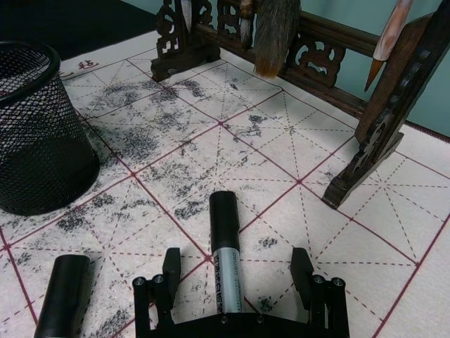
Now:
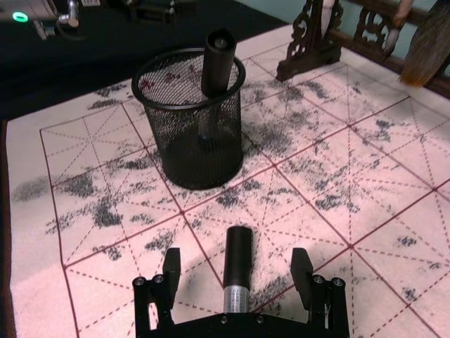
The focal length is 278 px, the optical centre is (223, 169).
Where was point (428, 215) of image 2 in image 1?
[291, 209]
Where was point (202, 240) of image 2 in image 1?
[28, 279]
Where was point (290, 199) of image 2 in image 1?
[146, 212]
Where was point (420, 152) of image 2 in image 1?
[289, 145]
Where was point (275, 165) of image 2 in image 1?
[135, 174]
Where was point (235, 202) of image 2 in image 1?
[79, 224]
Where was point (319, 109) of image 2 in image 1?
[192, 108]
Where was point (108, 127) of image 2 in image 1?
out of view
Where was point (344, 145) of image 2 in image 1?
[213, 144]
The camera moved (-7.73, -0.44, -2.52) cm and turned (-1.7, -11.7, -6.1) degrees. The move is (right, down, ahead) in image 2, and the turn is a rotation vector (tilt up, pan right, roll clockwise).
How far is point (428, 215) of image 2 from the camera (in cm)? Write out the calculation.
Same point in image 1: (291, 209)
Lens distortion: small
Without the rotation = (291, 209) rotated by (1.7, 11.7, 6.1) degrees = (350, 214)
Parallax in x = 350 - 428 = -78 px
Pixels from centre = 350 - 223 = 127 px
Depth = (focal length · move right - pixels from centre · move ahead) / parallax = (278 · (-7.73) - 127 · (-2.52)) / (-78) = (-2148.94 - (-320.04)) / (-78) = -1828.9 / (-78) = 23.4 cm
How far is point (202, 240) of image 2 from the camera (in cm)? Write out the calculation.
Same point in image 1: (28, 279)
Lens distortion: small
Without the rotation = (28, 279) rotated by (1.7, 11.7, 6.1) degrees = (96, 242)
Parallax in x = 96 - 202 = -106 px
Pixels from centre = 96 - 223 = -127 px
Depth = (focal length · move right - pixels from centre · move ahead) / parallax = (278 · (-7.73) - (-127) · (-2.52)) / (-106) = (-2148.94 - 320.04) / (-106) = -2468.98 / (-106) = 23.3 cm
